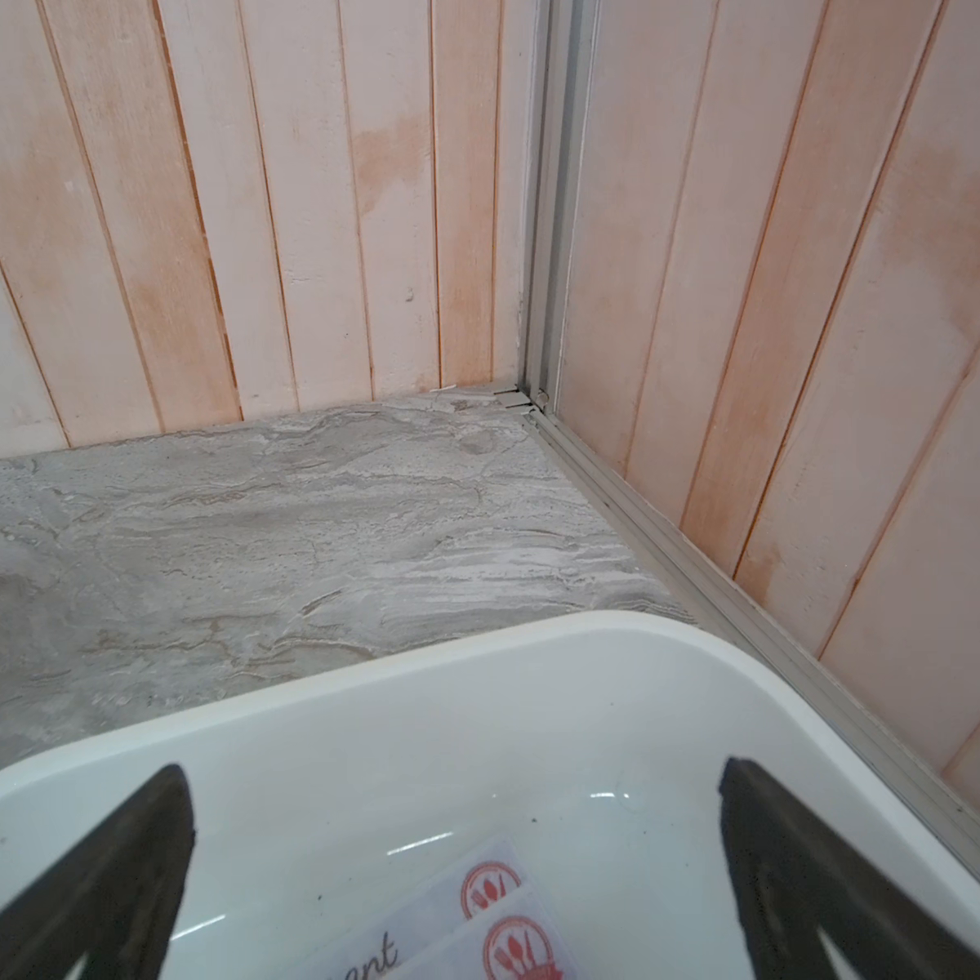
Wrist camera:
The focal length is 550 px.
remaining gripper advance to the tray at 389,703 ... 0.062 m
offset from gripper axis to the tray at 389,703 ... 0.028 m to the left; 0.045 m down
